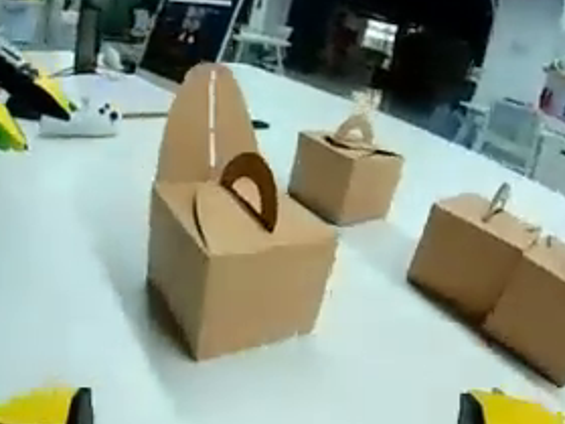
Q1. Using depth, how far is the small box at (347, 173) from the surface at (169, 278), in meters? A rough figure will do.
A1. Around 0.25 m

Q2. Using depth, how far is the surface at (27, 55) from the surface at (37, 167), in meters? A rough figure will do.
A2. Around 1.10 m

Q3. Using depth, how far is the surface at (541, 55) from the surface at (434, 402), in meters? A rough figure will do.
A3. Around 5.35 m

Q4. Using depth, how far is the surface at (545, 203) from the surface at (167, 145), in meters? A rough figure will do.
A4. Around 0.83 m

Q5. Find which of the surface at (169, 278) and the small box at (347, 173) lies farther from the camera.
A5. The small box at (347, 173)

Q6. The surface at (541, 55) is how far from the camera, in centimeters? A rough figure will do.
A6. Around 421 cm

